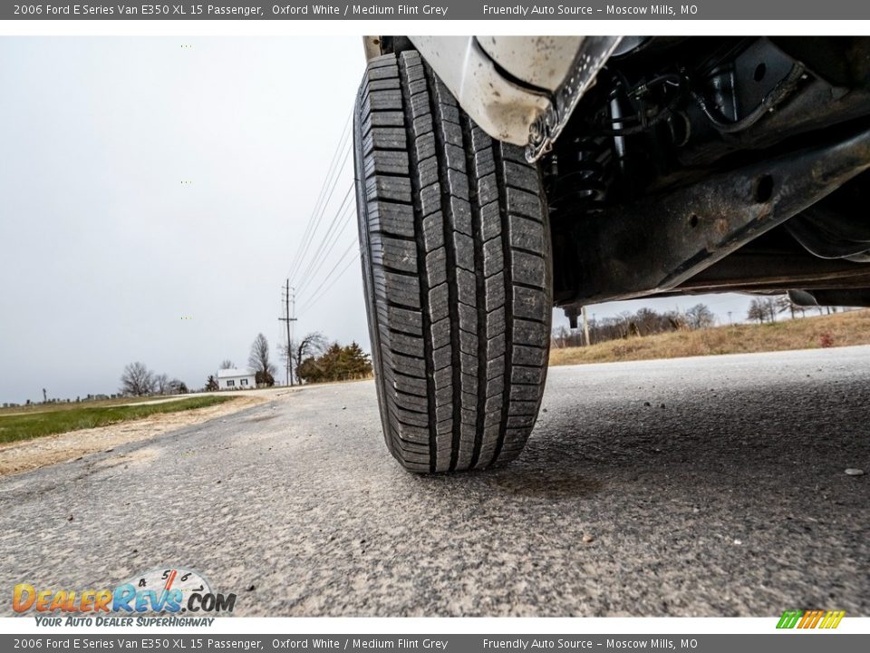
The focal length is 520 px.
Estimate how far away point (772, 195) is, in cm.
72.5
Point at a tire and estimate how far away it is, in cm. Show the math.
Pixel: (449, 272)
Endpoints: (412, 51), (478, 464)
Size in pixels = √((478 - 412)² + (464 - 51)²) = 418 px
Actual size ≈ 67.9 cm
Depth = focal length × actual size / size in pixels = 520 × 67.9 / 418 = 84.5 cm
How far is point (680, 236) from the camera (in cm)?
87.2
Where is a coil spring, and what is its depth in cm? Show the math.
Pixel: (584, 173)
Endpoints: (574, 205), (594, 137)
Size in pixels = √((594 - 574)² + (205 - 137)²) = 71 px
Actual size ≈ 13.4 cm
Depth = focal length × actual size / size in pixels = 520 × 13.4 / 71 = 98.1 cm
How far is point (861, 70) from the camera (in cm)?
62.0
